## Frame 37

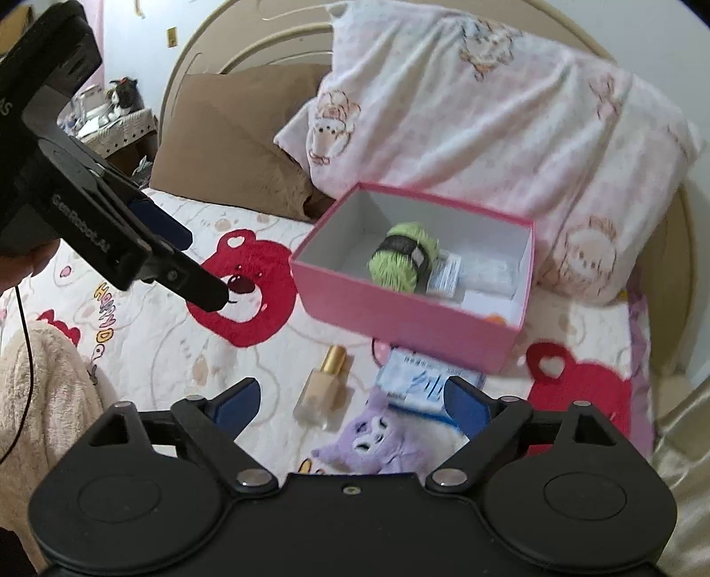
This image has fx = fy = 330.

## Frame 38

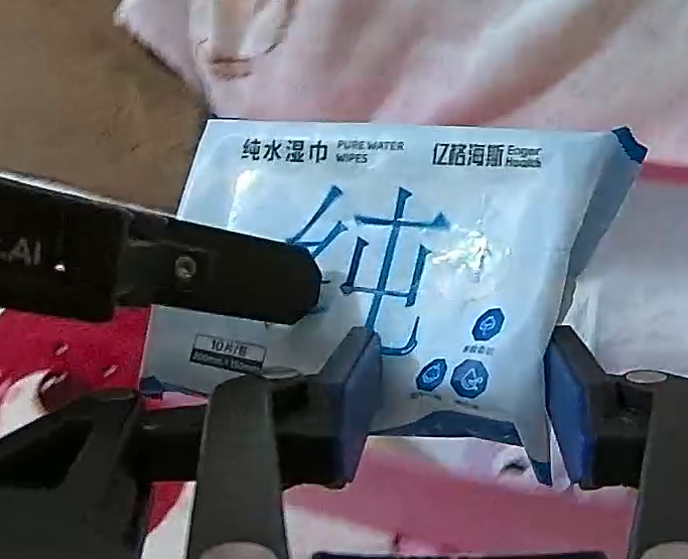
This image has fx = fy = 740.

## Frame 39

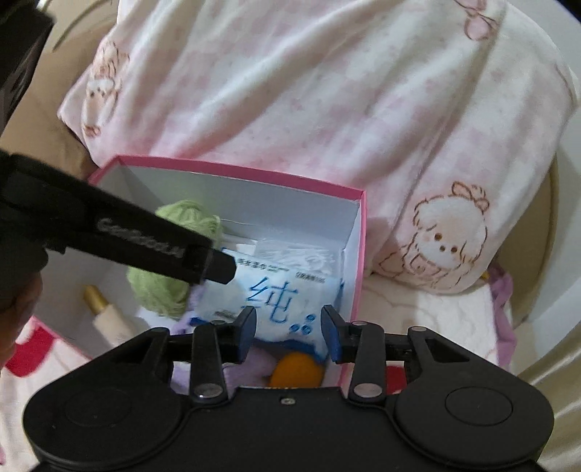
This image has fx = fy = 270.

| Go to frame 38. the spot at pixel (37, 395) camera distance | 50 cm. |
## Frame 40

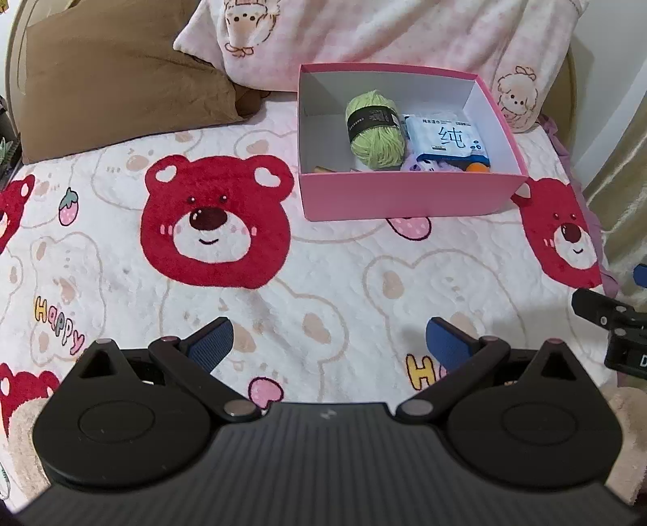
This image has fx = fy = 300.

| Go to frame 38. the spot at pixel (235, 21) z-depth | 50 cm. |
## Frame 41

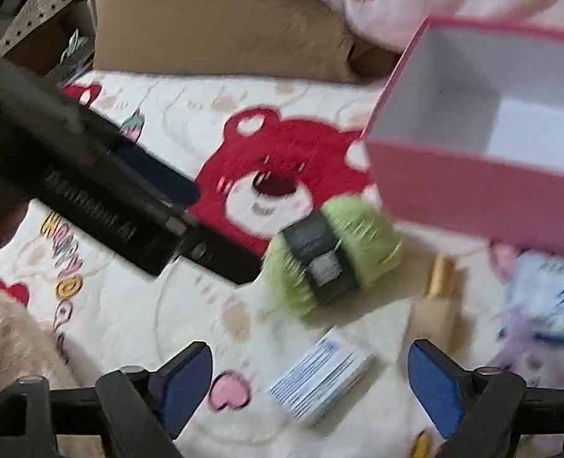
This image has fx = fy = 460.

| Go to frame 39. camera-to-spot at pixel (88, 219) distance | 6 cm. |
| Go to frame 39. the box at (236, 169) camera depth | 25 cm. |
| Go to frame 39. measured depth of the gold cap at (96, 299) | 24 cm. |
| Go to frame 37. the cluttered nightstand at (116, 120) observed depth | 107 cm. |
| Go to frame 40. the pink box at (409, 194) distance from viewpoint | 34 cm. |
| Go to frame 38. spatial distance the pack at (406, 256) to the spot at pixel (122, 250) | 6 cm. |
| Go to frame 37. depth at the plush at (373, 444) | 31 cm. |
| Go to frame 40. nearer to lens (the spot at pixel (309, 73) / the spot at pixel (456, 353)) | The spot at pixel (456, 353). |
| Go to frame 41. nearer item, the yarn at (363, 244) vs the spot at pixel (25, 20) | The yarn at (363, 244). |
